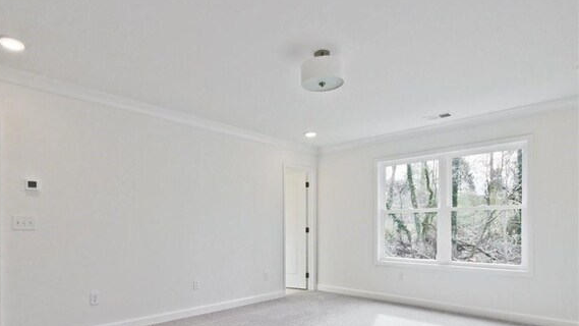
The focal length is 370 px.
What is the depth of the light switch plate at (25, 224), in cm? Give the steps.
Edges: (11, 224), (35, 224)
Real span ≈ 20.9 cm
Span in pixels = 35 − 11 = 24 px
Distance = focal length × real span / span in pixels = 370 × 20.9 / 24 = 322.2 cm
